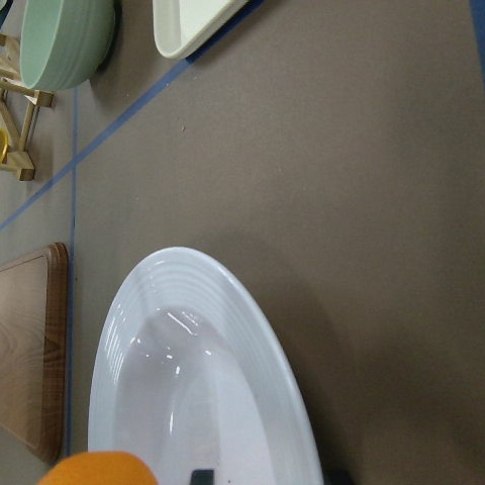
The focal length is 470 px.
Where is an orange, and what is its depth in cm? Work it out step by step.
Position in the image: (98, 467)
Edges: (54, 468), (148, 468)
Span in pixels = 148 - 54 = 94 px
True span ≈ 4.3 cm
Depth = focal length * true span / span in pixels = 470 * 4.3 / 94 = 21.5 cm
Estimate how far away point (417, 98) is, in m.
0.18
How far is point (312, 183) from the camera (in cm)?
21.6
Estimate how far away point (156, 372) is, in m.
0.28
